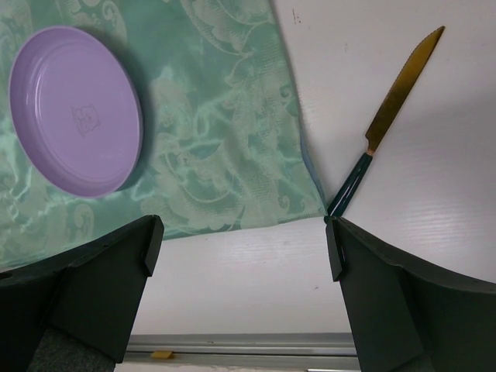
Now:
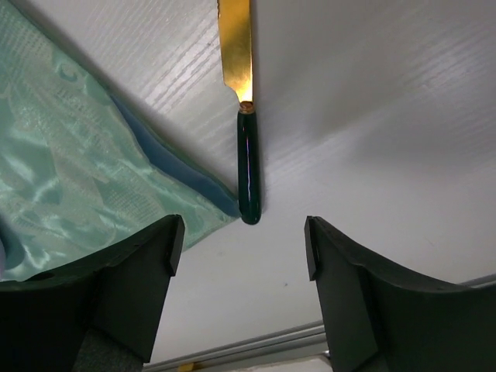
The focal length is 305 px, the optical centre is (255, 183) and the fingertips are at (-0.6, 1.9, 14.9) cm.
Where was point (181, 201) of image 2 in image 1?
[295, 189]
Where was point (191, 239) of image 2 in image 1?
[284, 218]
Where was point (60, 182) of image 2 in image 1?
[219, 144]
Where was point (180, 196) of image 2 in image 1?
[298, 185]
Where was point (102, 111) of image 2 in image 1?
[287, 118]
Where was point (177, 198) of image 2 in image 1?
[293, 186]
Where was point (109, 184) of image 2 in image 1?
[249, 161]
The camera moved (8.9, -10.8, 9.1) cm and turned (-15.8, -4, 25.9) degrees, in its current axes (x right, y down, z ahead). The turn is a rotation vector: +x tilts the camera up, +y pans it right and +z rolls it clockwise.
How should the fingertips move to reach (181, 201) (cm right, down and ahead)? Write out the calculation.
In image 1: (295, 189)
Lens distortion: small
With the camera's turn undone = (295, 189) rotated by (15.8, 4, -25.9) degrees = (297, 81)
Disparity in y = 81 - 201 = -120 px
Pixels from centre = 81 - 183 = -102 px
Depth = (focal length * move down - pixels from centre * move ahead) / disparity = (305 * (-10.8) - (-102) * 9.1) / (-120) = (-3294 - (-928.2)) / (-120) = -2365.8 / (-120) = 19.7 cm
Right of the camera = (x - centre x) * depth / focal length = (181 - 255) * 19.7 / 305 = -4.8 cm
Down from the camera = (y - centre y) * depth / focal length = (201 - 183) * 19.7 / 305 = 1.2 cm
From the fingertips = (right, down, depth) - fingertips = (-4.8, 1.2, 19.7) - (-0.6, 1.9, 14.9) = (-4.2, -0.7, 4.8) cm
If I closed now, would that point be between the fingertips? no
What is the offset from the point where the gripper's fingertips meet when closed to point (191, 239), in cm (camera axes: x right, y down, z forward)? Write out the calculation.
In image 1: (284, 218)
Lens distortion: small
With the camera's turn undone = (284, 218) rotated by (15.8, 4, -25.9) degrees = (299, 115)
Disparity in y = 115 - 239 = -124 px
Pixels from centre = 115 - 183 = -68 px
Depth = (focal length * move down - pixels from centre * move ahead) / disparity = (305 * (-10.8) - (-68) * 9.1) / (-124) = (-3294 - (-618.8)) / (-124) = -2675.2 / (-124) = 21.6 cm
Right of the camera = (x - centre x) * depth / focal length = (191 - 255) * 21.6 / 305 = -4.5 cm
Down from the camera = (y - centre y) * depth / focal length = (239 - 183) * 21.6 / 305 = 4.0 cm
From the fingertips = (right, down, depth) - fingertips = (-4.5, 4.0, 21.6) - (-0.6, 1.9, 14.9) = (-3.9, 2.1, 6.7) cm
If I closed now, would that point be between the fingertips? no
